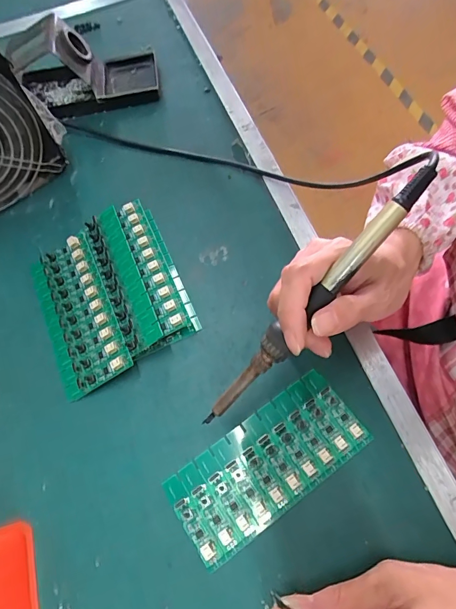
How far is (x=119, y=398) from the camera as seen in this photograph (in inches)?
12.02

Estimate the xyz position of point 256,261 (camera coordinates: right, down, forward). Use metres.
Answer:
(0.025, -0.038, 0.343)

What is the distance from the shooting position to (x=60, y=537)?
266 millimetres

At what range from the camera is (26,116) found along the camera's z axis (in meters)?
0.344

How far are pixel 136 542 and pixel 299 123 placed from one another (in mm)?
1667

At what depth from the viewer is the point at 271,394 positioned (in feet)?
0.964

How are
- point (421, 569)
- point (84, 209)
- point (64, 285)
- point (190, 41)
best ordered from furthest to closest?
point (190, 41) → point (84, 209) → point (64, 285) → point (421, 569)

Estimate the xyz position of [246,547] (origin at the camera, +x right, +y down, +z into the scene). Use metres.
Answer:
(0.012, 0.158, 0.253)

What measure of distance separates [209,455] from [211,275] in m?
0.149

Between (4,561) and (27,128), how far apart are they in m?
0.339

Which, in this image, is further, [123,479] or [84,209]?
[84,209]

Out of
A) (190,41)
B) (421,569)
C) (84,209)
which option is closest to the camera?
(421,569)

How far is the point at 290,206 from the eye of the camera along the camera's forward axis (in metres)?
0.366

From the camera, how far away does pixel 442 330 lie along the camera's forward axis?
38.5cm

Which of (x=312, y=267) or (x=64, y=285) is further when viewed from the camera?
(x=64, y=285)

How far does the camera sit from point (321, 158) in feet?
5.318

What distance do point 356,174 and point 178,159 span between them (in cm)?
143.7

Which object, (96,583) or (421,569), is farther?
(96,583)

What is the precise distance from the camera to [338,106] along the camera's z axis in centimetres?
169.1

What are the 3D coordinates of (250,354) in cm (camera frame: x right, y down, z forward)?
(1.8, 4.0, 31.4)

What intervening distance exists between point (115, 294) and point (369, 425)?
222mm

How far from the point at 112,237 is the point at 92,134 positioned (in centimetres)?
15.4

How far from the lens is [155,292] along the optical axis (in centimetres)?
32.7
